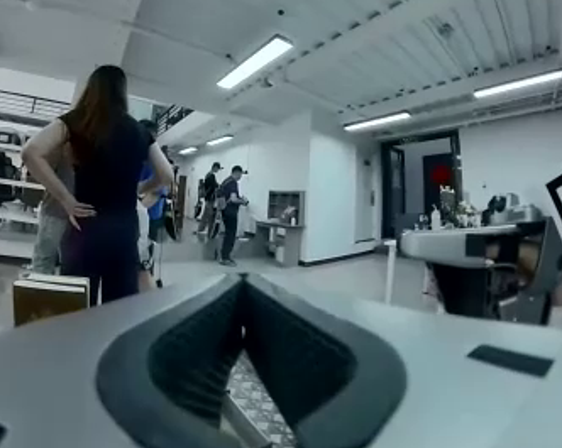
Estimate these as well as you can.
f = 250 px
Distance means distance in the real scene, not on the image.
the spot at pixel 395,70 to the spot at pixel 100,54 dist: 3.94 m.
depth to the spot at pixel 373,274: 4.04 m.
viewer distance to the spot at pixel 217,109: 3.86 m.
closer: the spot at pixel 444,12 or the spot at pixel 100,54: The spot at pixel 444,12.
